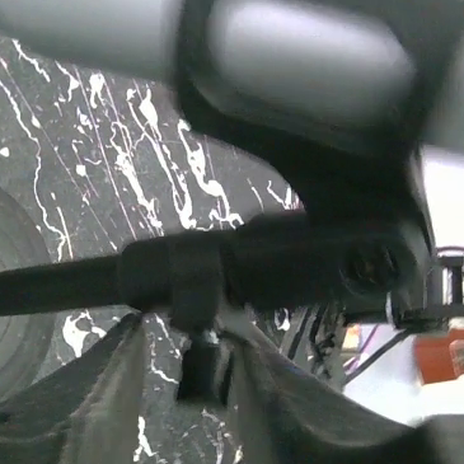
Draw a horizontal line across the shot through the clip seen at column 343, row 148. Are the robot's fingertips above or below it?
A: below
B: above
A

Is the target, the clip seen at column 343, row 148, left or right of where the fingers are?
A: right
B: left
A

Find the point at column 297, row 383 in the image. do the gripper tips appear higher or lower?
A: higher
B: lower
A

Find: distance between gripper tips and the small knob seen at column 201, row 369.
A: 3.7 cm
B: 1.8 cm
A

